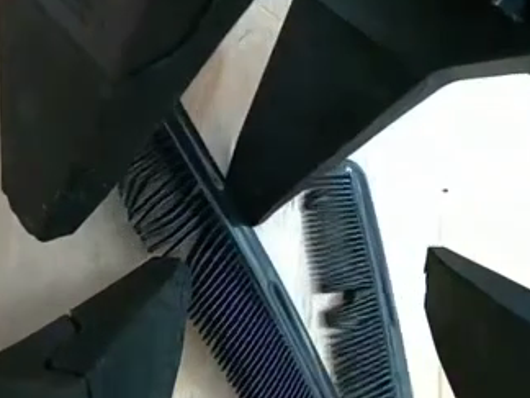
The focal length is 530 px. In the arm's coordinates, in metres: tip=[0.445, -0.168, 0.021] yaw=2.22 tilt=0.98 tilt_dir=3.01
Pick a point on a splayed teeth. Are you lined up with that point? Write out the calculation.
Splayed teeth: pixel (143, 194)
Spot straight below the gripper: (278, 269)
Error right in the image ≈ -0.029 m
Error up in the image ≈ 0.013 m
Image right, in the arm's axes = (cos(yaw), sin(yaw)) = (cos(2.22), sin(2.22)) = (-0.605, 0.797)
Image up, in the arm's axes = (-sin(yaw), cos(yaw)) = (-0.797, -0.605)
Move = error right × image right + error up × image up = -0.029 × (-0.605, 0.797) + 0.013 × (-0.797, -0.605) = (0.007, -0.031) m
Target = tip + move = (0.445, -0.168) + (0.007, -0.031) = (0.452, -0.199) m
Distance to move = √(0.007² + (-0.031)²) = 0.032 m
Lined up (within 0.02 m)? 0.032 ≥ 0.02, so no
